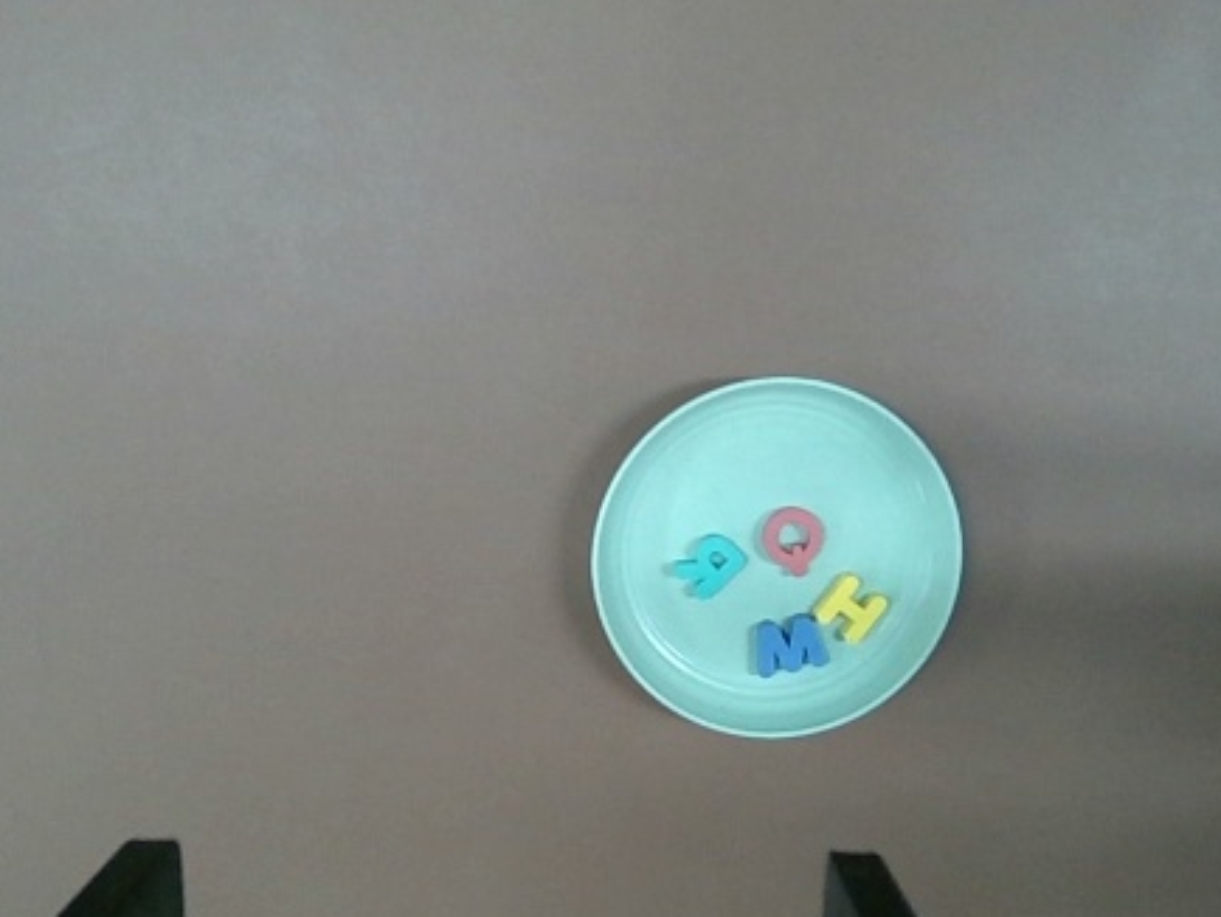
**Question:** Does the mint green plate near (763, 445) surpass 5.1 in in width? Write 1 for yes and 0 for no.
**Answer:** 1

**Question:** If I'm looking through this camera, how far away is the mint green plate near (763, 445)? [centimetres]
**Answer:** Depth: 59.5 cm.

